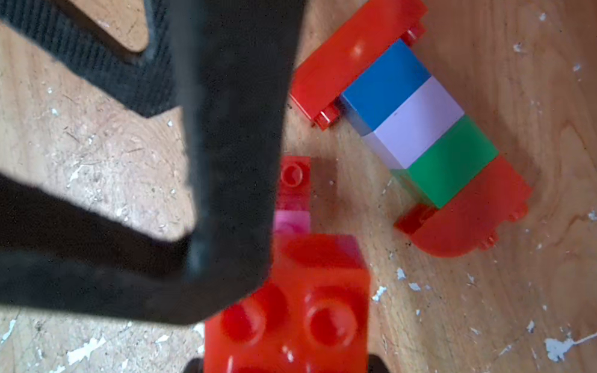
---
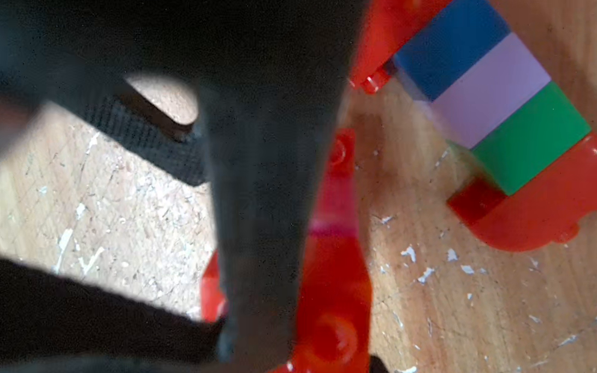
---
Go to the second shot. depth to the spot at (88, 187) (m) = 0.188
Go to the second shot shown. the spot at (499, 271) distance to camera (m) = 0.175
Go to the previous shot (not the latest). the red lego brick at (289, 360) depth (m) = 0.075
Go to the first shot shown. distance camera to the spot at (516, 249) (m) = 0.196
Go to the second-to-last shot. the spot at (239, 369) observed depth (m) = 0.075
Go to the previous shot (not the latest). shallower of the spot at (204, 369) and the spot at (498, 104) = spot at (204, 369)
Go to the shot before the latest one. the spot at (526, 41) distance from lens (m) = 0.191
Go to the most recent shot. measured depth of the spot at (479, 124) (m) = 0.132
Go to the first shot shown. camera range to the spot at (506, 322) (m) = 0.197
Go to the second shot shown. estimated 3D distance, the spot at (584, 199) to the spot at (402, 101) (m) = 0.068
